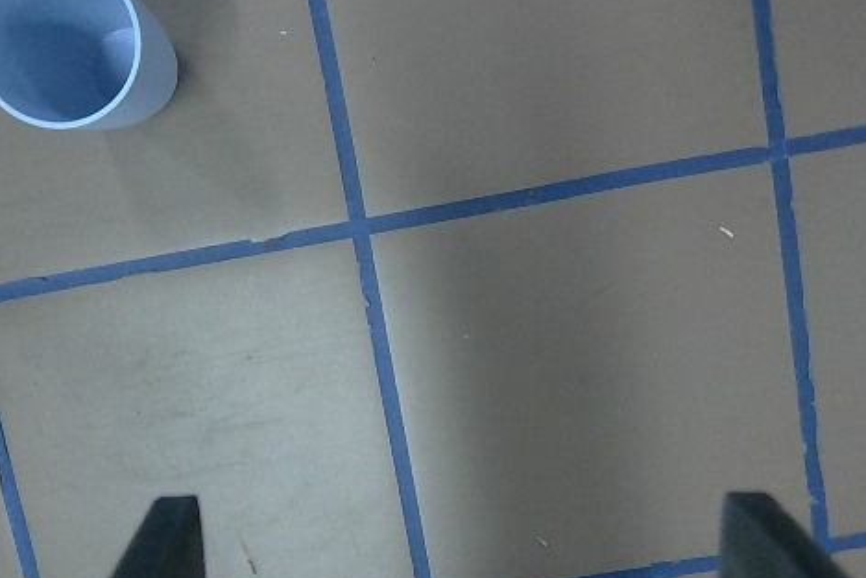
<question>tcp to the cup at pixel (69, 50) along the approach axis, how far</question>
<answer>0.338 m.</answer>
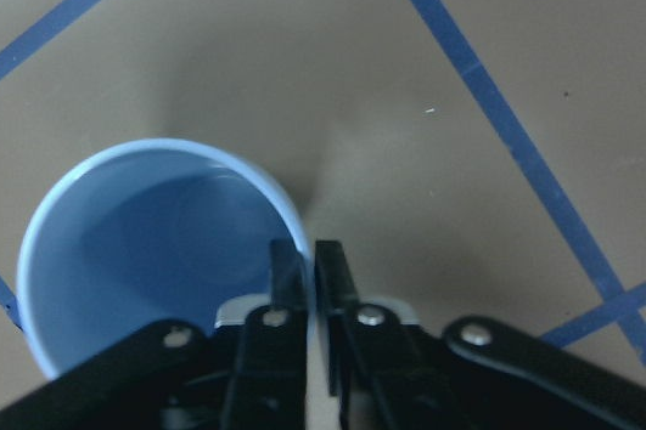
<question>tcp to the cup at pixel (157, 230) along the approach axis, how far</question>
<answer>0.079 m.</answer>
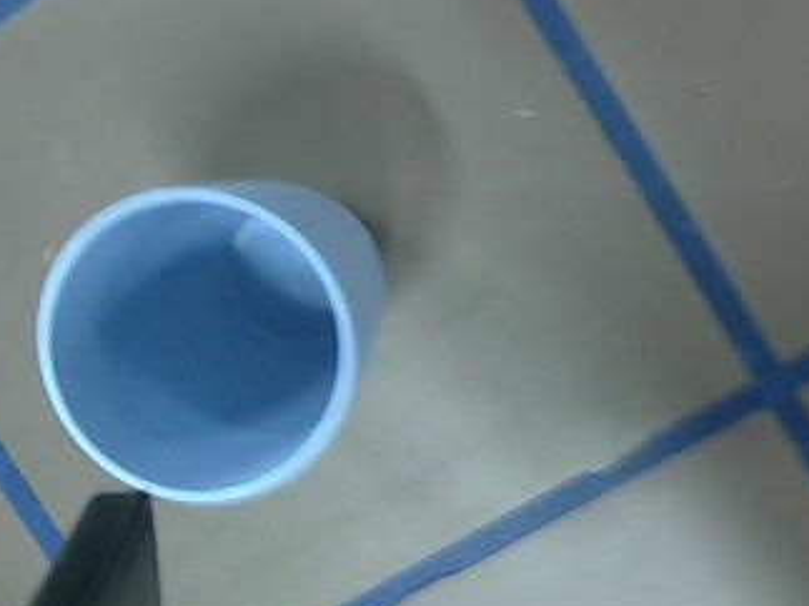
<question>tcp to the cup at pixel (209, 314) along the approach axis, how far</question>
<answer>0.210 m.</answer>
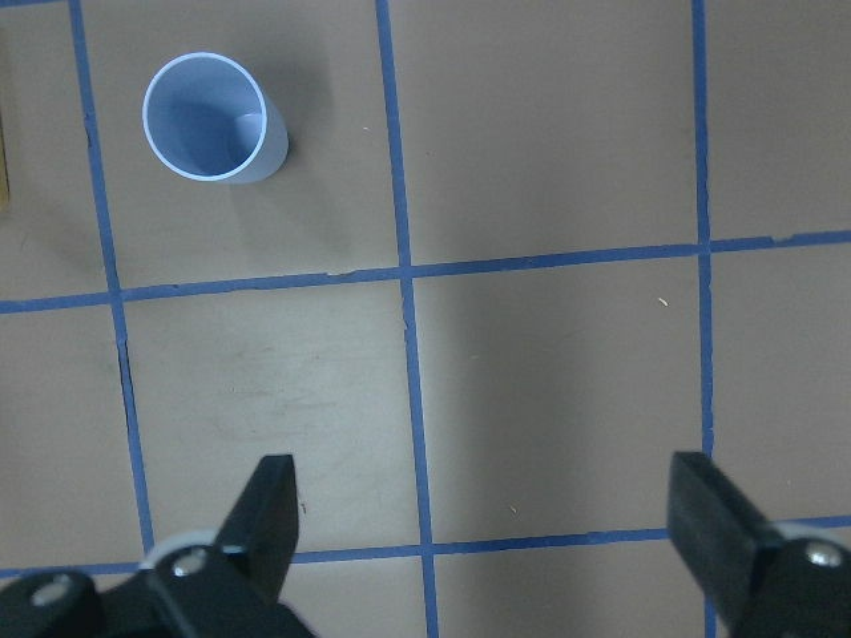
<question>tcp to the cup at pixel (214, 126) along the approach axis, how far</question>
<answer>0.347 m.</answer>
